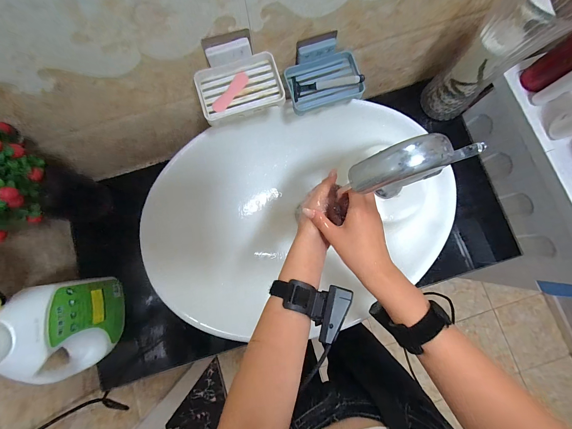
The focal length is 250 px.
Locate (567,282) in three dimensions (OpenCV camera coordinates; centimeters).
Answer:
(58.3, 14.2, 52.4)

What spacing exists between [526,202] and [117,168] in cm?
93.2

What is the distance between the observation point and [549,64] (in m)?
0.453

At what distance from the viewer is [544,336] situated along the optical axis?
3.867ft

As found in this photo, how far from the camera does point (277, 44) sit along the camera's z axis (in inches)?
15.54

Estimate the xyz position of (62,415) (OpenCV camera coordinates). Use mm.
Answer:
(-413, 372, 468)

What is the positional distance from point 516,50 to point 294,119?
14.88 inches

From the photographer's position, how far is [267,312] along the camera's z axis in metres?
0.308

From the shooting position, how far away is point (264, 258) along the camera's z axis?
57.2cm

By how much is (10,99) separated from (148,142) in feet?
0.715

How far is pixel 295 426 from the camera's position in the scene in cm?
35.2

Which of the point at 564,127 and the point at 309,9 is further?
the point at 564,127

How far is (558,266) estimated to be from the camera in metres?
0.531

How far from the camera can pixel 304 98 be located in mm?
442

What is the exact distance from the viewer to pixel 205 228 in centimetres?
51.3

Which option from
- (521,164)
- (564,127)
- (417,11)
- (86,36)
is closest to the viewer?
(86,36)

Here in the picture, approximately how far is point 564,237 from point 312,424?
58.6 centimetres

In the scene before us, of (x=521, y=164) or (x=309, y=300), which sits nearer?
(x=309, y=300)

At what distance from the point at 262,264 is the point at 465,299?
1141 mm

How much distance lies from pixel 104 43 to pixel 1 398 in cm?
54.1

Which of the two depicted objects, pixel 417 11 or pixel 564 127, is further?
pixel 564 127

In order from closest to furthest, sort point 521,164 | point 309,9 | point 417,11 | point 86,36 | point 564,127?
point 86,36 → point 309,9 → point 417,11 → point 564,127 → point 521,164

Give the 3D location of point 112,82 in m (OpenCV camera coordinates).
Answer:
(-0.254, -0.193, 0.370)
